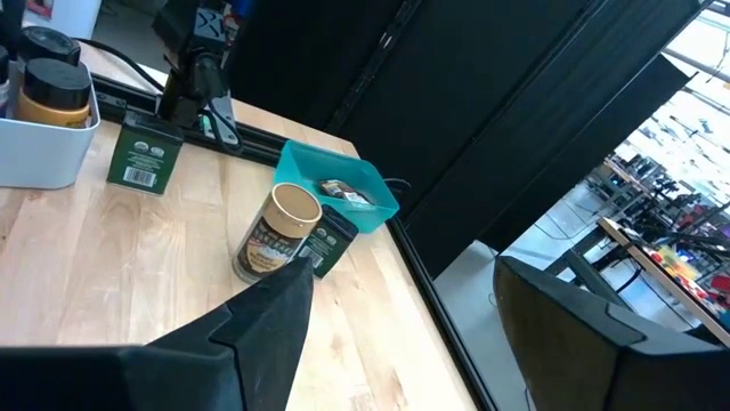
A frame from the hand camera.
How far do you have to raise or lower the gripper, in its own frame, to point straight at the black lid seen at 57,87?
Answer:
up: 4.3cm
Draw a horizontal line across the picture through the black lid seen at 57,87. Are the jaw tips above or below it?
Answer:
below
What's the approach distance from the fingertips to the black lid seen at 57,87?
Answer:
about 22.2cm
